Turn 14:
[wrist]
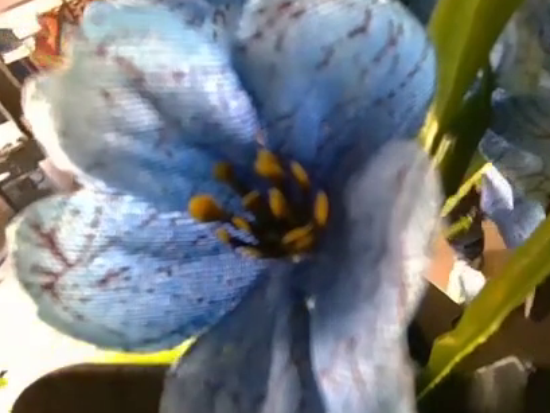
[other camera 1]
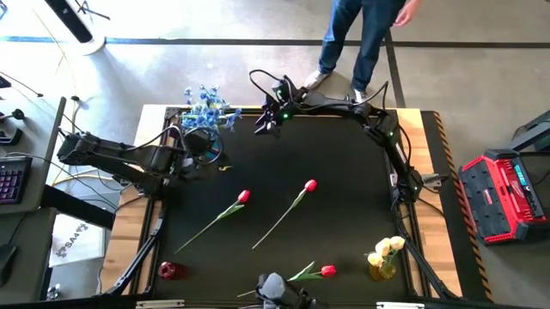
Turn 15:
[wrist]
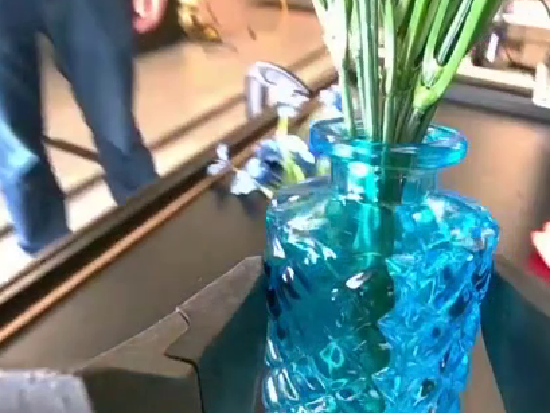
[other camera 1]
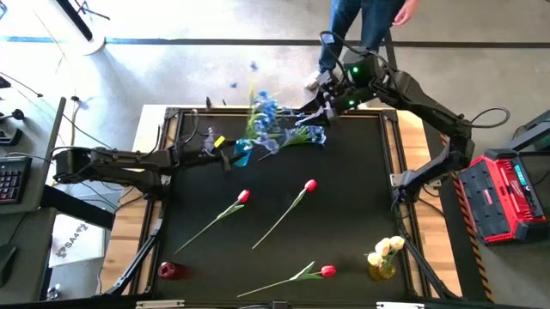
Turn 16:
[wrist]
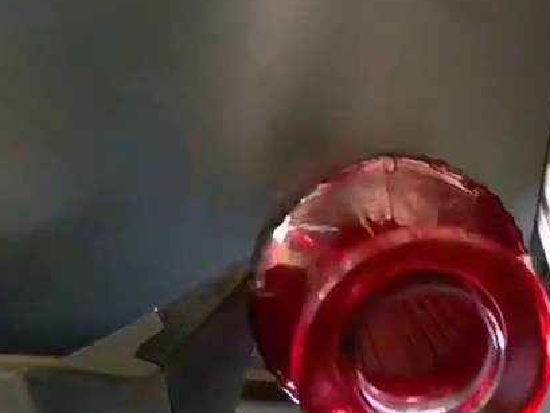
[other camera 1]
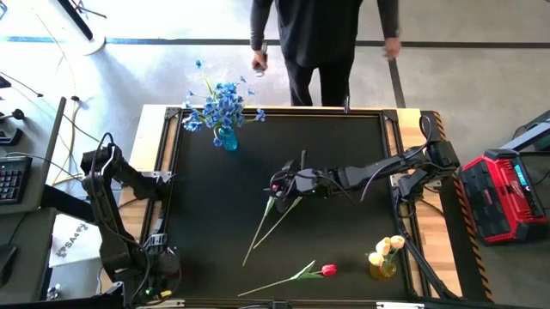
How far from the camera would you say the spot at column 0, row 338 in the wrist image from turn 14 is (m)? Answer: Roughly 2.91 m from the viewpoint.
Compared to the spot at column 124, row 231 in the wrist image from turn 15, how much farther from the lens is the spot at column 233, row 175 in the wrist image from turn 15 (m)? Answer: The spot at column 233, row 175 in the wrist image from turn 15 is 0.07 m farther back.
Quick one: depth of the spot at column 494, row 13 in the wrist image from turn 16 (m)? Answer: 0.17 m, roughly.
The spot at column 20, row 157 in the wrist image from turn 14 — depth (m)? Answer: The spot at column 20, row 157 in the wrist image from turn 14 sits about 2.95 m away.
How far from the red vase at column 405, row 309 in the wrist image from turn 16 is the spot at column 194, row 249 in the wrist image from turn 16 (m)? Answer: Approximately 0.13 m.
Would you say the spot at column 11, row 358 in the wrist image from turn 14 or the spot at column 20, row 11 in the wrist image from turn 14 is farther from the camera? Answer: The spot at column 20, row 11 in the wrist image from turn 14 is the farther one.
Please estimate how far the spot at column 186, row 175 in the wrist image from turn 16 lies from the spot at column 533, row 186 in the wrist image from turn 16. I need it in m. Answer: 0.15 m or so.
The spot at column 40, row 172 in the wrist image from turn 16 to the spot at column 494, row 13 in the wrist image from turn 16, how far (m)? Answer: About 0.20 m apart.
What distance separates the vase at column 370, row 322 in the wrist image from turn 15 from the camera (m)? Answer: 0.08 m from the camera.
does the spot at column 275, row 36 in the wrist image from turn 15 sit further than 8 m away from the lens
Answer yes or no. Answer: no
